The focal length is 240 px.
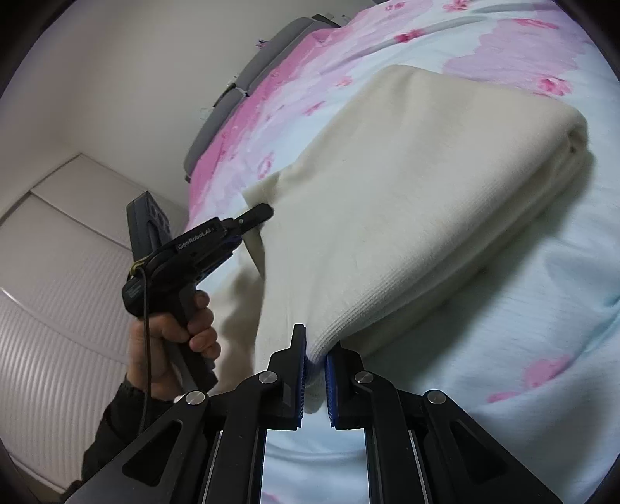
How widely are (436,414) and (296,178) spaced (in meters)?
0.23

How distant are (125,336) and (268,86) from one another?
1.75m

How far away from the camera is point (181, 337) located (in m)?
0.19

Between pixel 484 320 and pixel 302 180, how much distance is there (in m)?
0.20

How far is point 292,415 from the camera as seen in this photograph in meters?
0.07

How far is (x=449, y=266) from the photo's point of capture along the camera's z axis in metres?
0.10

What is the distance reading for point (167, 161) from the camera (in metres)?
1.93

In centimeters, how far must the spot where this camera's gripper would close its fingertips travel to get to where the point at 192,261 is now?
11.7

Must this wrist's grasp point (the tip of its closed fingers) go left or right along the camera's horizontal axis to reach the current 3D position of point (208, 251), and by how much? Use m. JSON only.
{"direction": "left", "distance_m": 0.088}

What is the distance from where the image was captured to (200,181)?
1.41 metres

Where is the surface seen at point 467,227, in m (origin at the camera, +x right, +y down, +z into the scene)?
(0.076, -0.019, 0.097)

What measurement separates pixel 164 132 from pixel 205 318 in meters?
2.42

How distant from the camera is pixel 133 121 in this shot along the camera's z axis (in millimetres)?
1532

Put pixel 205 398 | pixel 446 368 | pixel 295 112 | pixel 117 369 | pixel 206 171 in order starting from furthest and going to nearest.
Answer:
pixel 206 171 > pixel 117 369 > pixel 295 112 > pixel 446 368 > pixel 205 398

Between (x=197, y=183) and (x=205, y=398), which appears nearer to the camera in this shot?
(x=205, y=398)

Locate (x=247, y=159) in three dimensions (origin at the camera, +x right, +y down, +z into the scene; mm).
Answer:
(-172, -288, 586)

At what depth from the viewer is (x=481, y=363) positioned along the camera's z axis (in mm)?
98

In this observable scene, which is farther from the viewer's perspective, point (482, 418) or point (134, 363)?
point (134, 363)

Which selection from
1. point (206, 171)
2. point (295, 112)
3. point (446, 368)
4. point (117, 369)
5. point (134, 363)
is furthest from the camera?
point (206, 171)

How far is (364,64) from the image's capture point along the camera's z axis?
0.33 metres

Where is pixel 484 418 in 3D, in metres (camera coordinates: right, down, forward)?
(0.092, 0.081, 0.082)

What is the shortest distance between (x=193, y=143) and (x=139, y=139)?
71.8 centimetres

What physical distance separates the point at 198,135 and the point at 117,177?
1.09 m

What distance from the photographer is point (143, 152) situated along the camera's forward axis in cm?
177.9

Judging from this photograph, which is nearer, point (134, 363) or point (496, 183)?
point (496, 183)

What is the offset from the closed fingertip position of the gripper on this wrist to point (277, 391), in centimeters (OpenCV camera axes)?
(-1.3, 0.8, -5.2)

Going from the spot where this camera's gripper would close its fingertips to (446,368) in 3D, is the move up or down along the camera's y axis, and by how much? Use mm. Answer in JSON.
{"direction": "down", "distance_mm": 22}
